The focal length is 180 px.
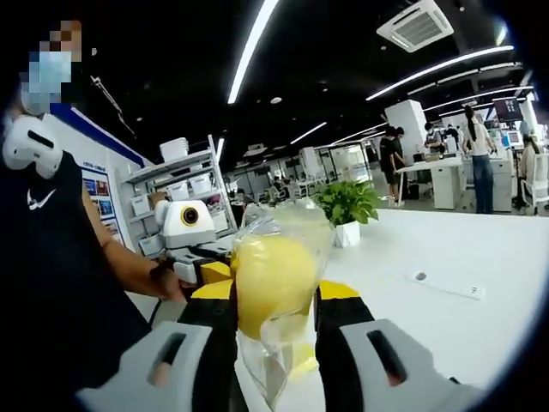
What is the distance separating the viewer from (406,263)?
1.700 feet

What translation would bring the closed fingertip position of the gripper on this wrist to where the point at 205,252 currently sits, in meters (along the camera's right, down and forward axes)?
(-0.102, 0.008, 0.087)

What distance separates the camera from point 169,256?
0.198 meters

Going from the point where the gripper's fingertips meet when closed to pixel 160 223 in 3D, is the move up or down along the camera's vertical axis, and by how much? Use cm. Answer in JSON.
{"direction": "up", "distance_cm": 2.6}

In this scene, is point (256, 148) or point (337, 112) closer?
point (337, 112)

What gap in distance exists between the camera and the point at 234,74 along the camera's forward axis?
2.009 meters

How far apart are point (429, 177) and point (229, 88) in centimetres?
409.6

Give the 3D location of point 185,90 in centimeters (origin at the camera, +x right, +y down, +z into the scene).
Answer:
(-131.5, -164.9, 203.4)

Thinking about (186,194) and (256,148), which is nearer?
(186,194)

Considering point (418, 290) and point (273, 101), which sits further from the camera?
point (273, 101)

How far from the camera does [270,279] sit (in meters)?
0.087

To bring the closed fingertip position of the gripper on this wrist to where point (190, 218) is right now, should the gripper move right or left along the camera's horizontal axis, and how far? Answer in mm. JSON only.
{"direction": "left", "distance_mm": 127}

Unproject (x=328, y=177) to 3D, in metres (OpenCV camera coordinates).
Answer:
(1.736, -0.847, 5.688)

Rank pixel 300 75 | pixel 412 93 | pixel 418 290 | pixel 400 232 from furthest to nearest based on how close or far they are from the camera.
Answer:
pixel 412 93 > pixel 300 75 > pixel 400 232 > pixel 418 290

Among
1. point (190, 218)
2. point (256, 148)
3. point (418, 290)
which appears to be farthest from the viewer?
point (256, 148)

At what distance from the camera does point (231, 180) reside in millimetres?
5520

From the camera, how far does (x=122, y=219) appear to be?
172.8 cm

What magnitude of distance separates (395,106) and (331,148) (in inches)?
102.97

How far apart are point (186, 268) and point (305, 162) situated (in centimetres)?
577.9

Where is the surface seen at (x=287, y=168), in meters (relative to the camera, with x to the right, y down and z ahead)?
(0.405, -1.154, 5.963)

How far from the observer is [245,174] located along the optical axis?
5.686m

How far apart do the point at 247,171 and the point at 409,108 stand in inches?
206.94

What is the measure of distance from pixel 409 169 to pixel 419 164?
40.9 centimetres

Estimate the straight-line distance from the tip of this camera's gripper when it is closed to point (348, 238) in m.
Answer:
0.770

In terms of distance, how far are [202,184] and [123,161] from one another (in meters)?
1.510

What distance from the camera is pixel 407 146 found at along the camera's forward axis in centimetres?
378.0

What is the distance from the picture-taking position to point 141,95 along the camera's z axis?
5.373ft
